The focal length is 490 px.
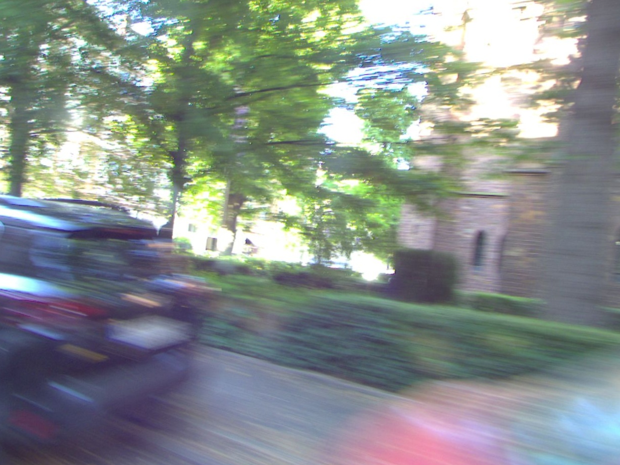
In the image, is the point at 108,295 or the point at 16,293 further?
the point at 108,295

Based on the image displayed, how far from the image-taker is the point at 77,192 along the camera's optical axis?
18887 millimetres

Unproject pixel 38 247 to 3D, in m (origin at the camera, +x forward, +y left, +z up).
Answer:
(2.77, 1.56, -0.08)

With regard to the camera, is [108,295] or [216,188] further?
[216,188]

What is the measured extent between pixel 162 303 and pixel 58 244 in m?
0.74

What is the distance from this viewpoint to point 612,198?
19.0 feet

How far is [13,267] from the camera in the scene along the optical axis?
279cm

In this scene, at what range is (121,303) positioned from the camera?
118 inches

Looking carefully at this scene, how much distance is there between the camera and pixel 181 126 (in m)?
6.65

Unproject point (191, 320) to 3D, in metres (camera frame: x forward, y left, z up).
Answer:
(3.66, 0.89, -0.64)

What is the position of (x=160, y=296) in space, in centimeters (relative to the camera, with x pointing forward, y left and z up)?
(339, 105, -43)

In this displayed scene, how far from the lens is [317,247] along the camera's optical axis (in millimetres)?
8486

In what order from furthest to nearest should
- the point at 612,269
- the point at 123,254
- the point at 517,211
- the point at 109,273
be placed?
1. the point at 517,211
2. the point at 612,269
3. the point at 123,254
4. the point at 109,273

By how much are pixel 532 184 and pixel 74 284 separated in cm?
1622

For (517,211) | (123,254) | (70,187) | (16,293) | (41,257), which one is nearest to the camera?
(16,293)

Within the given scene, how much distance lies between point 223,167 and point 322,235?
7.81 feet

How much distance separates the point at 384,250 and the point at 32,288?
867cm

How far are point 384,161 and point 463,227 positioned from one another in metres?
14.3

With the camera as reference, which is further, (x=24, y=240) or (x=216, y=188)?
(x=216, y=188)

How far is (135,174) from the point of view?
15.6 meters

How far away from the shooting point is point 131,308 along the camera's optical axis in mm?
3047

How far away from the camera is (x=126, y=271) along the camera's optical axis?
318 centimetres

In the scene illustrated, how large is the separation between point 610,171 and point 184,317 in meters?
4.98
